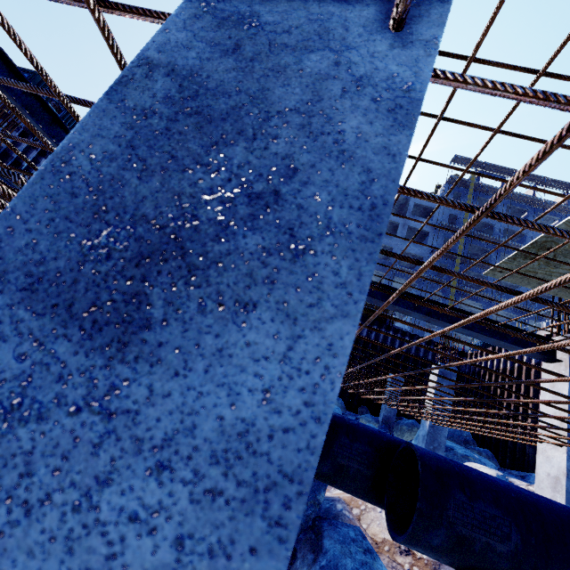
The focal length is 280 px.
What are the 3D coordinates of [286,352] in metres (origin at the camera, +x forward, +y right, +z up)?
(0.38, 0.00, -0.09)

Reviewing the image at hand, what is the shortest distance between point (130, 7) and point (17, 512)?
119 cm

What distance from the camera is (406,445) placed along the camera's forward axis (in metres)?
2.45

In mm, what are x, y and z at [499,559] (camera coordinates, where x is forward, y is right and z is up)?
(1861, 1399, -1794)

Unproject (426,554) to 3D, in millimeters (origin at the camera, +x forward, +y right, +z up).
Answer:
(2010, 995, -1900)

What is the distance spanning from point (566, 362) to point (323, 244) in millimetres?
7059

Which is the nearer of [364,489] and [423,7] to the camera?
[423,7]

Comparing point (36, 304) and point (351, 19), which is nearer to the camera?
point (36, 304)

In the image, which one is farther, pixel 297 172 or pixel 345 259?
pixel 297 172

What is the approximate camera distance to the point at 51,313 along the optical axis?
41cm

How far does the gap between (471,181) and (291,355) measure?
47551 millimetres

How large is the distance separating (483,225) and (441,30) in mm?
48640

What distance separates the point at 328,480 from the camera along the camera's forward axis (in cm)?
283

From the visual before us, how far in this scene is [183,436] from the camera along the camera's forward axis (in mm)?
348

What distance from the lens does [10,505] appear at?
327mm

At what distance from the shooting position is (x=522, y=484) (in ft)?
30.3

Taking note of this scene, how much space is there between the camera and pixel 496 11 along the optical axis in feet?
5.70

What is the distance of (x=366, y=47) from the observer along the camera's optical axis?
605mm

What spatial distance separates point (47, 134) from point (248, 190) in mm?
6072

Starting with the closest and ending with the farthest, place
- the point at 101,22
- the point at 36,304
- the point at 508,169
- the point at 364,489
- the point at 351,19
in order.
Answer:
the point at 36,304
the point at 351,19
the point at 101,22
the point at 364,489
the point at 508,169

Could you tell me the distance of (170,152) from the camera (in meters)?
0.51

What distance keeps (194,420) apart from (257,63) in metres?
0.68

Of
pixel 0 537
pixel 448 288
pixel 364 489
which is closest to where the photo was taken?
pixel 0 537
